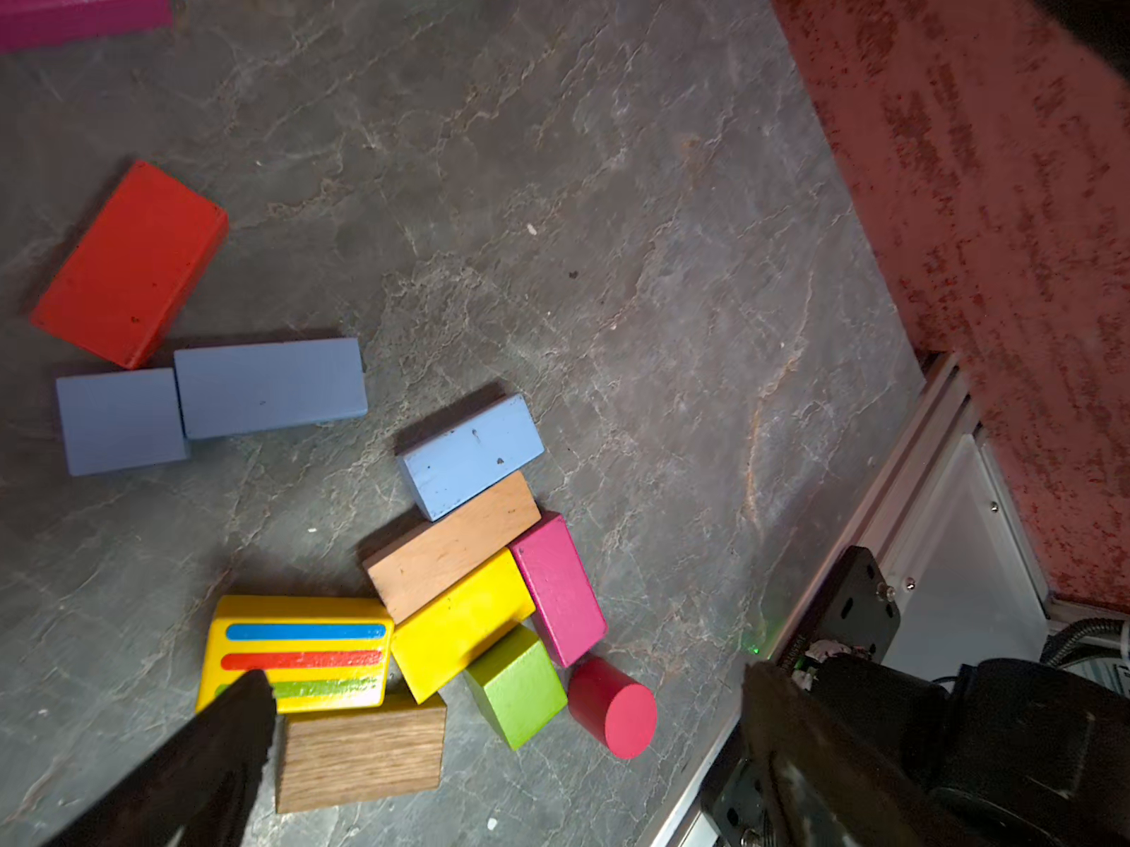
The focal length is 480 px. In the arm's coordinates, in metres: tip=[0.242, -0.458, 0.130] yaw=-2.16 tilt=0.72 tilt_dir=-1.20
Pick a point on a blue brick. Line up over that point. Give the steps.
Blue brick: pixel (465, 460)
Where the gripper would land: (393, 583)
Error right in the image: about 0.029 m
Error up in the image: about 0.045 m
Image right, in the arm's axes = (cos(yaw), sin(yaw)) = (cos(-2.16), sin(-2.16)) = (-0.556, -0.831)
Image up, in the arm's axes = (-sin(yaw), cos(yaw)) = (0.831, -0.556)
Move = error right * image right + error up * image up = 0.029 * (-0.556, -0.831) + 0.045 * (0.831, -0.556) = (0.021, -0.049) m
Target = tip + move = (0.242, -0.458) + (0.021, -0.049) = (0.263, -0.507) m
Length of the move = sqrt(0.021^2 + (-0.049)^2) = 0.053 m
Lined up to begin with (within 0.02 m)? 0.053 >= 0.02, so no
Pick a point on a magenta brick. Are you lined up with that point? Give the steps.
Magenta brick: pixel (568, 619)
Where the gripper would land: (393, 583)
Error right in the image: about 0.080 m
Error up in the image: about -0.022 m
Image right, in the arm's axes = (cos(yaw), sin(yaw)) = (cos(-2.16), sin(-2.16)) = (-0.556, -0.831)
Image up, in the arm's axes = (-sin(yaw), cos(yaw)) = (0.831, -0.556)
Move = error right * image right + error up * image up = 0.080 * (-0.556, -0.831) + (-0.022) * (0.831, -0.556) = (-0.063, -0.054) m
Target = tip + move = (0.242, -0.458) + (-0.063, -0.054) = (0.179, -0.512) m
Length of the move = sqrt((-0.063)^2 + (-0.054)^2) = 0.083 m
Lined up (within 0.02 m)? 0.083 >= 0.02, so no
